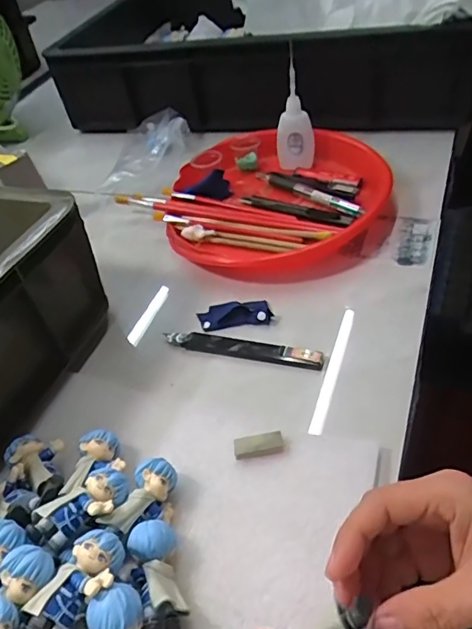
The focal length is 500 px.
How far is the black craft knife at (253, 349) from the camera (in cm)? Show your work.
Opposite edges: (164, 336), (324, 361)
Physical size parallel to the image plane ≈ 13.8 cm
Size in the image = √((324 − 164)² + (361 − 336)²) = 162 px
Distance = focal length × physical size ÷ size in the image = 500 × 13.8 ÷ 162 = 42.6 cm
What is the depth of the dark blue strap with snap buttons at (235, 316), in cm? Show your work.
Opposite edges: (198, 319), (271, 310)
Physical size parallel to the image plane ≈ 6.6 cm
Size in the image = √((271 − 198)² + (319 − 310)²) = 74 px
Distance = focal length × physical size ÷ size in the image = 500 × 6.6 ÷ 74 = 44.6 cm
